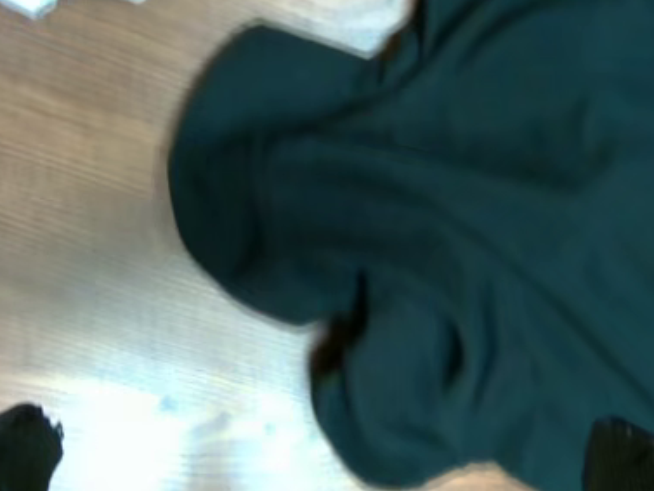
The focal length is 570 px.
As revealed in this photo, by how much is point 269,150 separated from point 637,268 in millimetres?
266

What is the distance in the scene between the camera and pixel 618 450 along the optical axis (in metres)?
0.087

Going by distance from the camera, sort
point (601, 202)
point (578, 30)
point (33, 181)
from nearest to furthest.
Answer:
1. point (33, 181)
2. point (578, 30)
3. point (601, 202)

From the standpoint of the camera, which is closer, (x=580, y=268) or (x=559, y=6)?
(x=559, y=6)

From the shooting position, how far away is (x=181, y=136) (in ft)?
1.066

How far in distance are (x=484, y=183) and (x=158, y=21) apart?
216 millimetres

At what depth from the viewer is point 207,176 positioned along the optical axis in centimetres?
33.1

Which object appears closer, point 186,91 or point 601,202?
point 186,91

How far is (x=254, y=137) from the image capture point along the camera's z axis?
1.083 feet

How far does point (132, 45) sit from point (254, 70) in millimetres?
69

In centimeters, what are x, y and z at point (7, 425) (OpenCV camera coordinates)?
(-4.7, 2.7, 8.2)

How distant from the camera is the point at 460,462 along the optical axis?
0.392 meters

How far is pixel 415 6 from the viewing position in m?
0.330

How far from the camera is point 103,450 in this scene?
365mm

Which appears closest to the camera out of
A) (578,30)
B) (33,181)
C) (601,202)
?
(33,181)

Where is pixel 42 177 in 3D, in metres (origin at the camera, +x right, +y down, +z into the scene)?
(-0.164, -0.039, 0.320)

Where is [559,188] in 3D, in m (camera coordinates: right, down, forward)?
(0.151, -0.038, 0.368)

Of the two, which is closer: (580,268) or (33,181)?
(33,181)

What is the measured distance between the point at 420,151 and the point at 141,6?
7.16 inches

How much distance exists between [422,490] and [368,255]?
187 mm

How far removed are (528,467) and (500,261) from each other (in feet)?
0.522

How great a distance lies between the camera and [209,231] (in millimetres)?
336

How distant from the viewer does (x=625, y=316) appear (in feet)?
1.297
